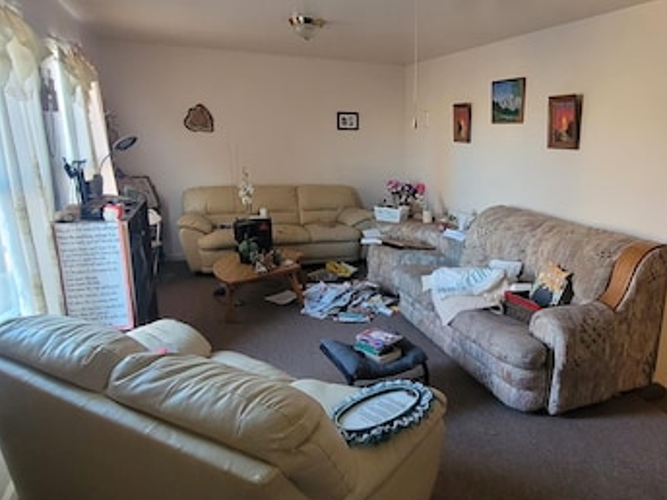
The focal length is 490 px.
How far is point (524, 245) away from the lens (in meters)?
3.29

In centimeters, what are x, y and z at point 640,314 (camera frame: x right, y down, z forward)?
(176, 37, 254)

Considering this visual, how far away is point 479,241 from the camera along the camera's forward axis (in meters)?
3.77

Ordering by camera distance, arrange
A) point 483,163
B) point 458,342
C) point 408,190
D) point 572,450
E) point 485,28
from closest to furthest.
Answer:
point 572,450 → point 458,342 → point 485,28 → point 483,163 → point 408,190

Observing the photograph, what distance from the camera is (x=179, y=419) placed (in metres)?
1.29

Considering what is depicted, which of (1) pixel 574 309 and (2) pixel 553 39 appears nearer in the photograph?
(1) pixel 574 309

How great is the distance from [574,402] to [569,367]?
0.78 feet

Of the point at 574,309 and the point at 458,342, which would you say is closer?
the point at 574,309

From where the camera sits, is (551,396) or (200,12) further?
(200,12)

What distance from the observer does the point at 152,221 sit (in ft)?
16.6

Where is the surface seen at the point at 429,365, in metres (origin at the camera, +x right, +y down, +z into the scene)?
(0.64, 0.75, 3.13)

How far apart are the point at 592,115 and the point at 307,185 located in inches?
141

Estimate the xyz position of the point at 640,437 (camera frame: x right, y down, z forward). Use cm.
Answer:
(156, 95, 226)

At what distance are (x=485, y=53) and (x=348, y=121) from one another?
2.17 m

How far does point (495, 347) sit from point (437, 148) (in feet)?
10.4

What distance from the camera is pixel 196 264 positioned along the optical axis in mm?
5201

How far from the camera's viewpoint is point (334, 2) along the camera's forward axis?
3.06 m

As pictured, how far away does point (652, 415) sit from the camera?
244 cm

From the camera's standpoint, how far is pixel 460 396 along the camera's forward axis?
8.98ft

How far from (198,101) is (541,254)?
161 inches

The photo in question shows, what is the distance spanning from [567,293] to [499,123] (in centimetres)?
187

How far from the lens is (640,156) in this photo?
2663mm

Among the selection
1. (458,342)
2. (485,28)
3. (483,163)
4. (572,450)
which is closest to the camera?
(572,450)
